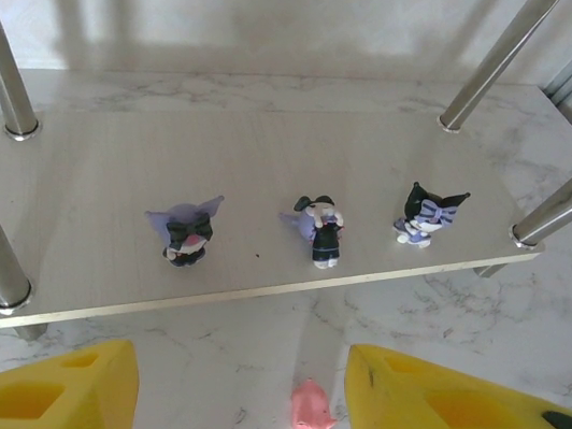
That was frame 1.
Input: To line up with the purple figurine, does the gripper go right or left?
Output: Left
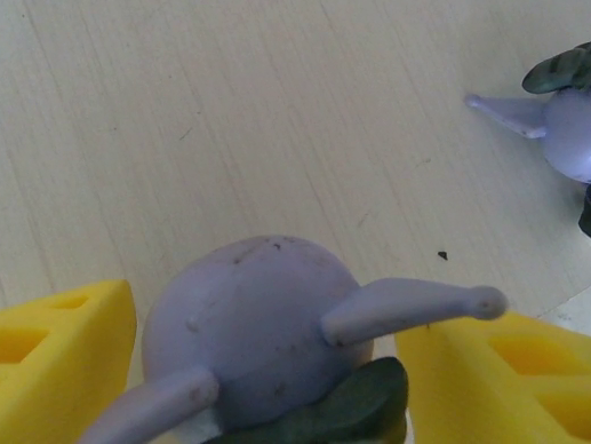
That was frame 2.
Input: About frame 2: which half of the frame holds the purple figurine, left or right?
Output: Right
